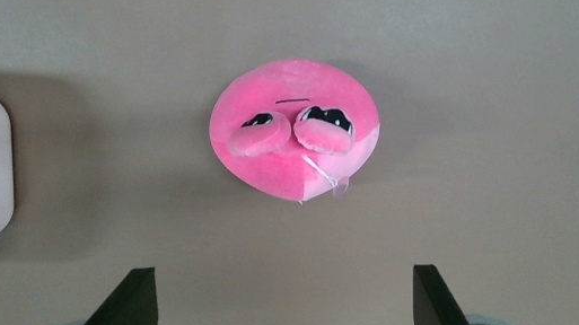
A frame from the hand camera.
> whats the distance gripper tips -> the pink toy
0.247 metres
